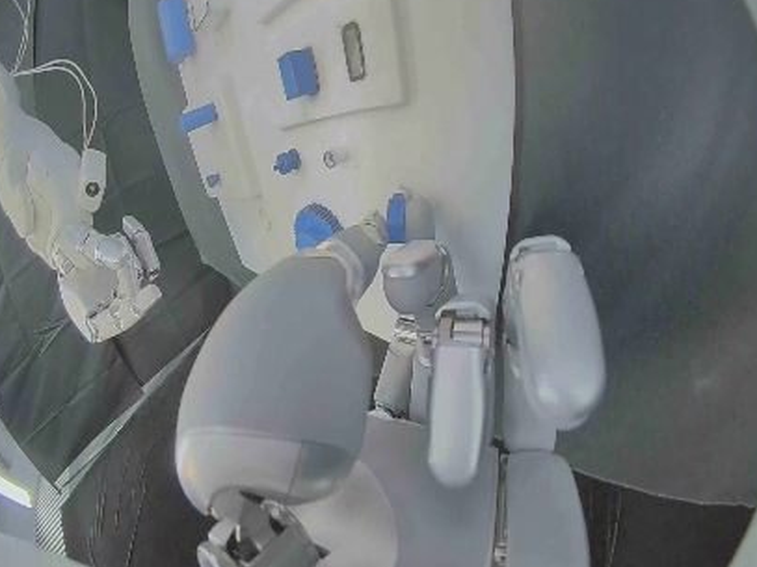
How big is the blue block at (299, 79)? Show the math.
Real span ≈ 2.3 cm
Edge pixels: (294, 50), (303, 96)
Apparent span = √((303 − 294)² + (96 − 50)²) = 47 px
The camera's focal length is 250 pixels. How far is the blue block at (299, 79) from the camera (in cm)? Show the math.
Distance from the camera = focal length × real span ÷ apparent span = 250 × 2.3 ÷ 47 = 12.2 cm
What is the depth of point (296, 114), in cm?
15.9
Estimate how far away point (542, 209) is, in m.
0.106
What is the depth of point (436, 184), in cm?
13.2
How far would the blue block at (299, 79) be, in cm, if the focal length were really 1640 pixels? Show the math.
Distance from the camera = focal length × real span ÷ apparent span = 1640 × 2.3 ÷ 47 = 80.3 cm
